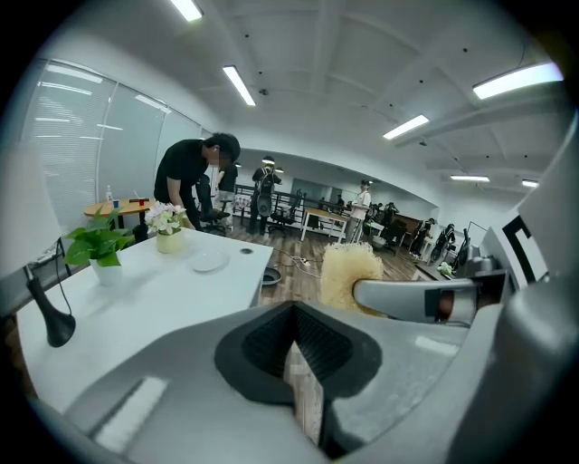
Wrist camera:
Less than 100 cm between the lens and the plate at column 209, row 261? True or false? true
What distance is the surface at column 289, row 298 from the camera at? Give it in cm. 138.8
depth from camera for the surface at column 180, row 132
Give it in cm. 190.6
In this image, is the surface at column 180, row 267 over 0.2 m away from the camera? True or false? true
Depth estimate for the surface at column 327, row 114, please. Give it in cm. 282.4
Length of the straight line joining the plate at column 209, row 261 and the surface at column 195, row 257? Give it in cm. 5.9
